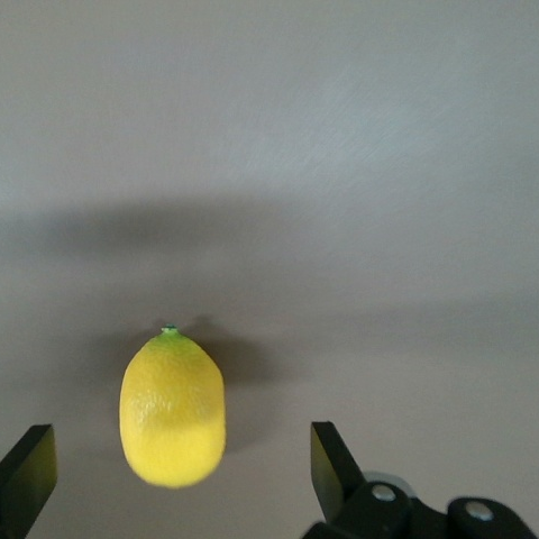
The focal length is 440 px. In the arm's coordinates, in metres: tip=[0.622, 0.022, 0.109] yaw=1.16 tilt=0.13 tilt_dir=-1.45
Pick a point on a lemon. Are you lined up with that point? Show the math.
Lemon: pixel (173, 392)
Where the gripper would land: (213, 332)
Offset right in the image ≈ -0.016 m
Offset up in the image ≈ -0.014 m
Image right, in the arm's axes = (cos(yaw), sin(yaw)) = (cos(1.16), sin(1.16)) = (0.399, 0.917)
Image up, in the arm's axes = (-sin(yaw), cos(yaw)) = (-0.917, 0.399)
Move = offset right × image right + offset up × image up = -0.016 × (0.399, 0.917) + (-0.014) × (-0.917, 0.399) = (0.006, -0.020) m
New position = tip + move = (0.622, 0.022) + (0.006, -0.020) = (0.628, 0.002) m
Length of the move = √(0.006² + (-0.020)²) = 0.021 m
Lined up (within 0.02 m)? 0.021 ≥ 0.02, so no
